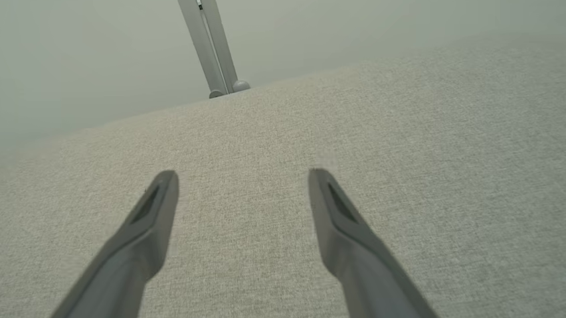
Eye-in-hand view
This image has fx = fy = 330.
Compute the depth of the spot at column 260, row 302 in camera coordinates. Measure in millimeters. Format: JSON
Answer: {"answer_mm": 196}
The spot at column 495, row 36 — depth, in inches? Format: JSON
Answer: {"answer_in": 16.0}
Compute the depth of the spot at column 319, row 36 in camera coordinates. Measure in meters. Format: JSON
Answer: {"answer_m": 0.612}
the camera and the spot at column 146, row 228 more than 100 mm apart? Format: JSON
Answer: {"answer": false}
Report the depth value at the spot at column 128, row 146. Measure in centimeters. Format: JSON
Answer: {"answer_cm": 35.3}
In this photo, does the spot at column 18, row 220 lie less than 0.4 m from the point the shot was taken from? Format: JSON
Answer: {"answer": true}
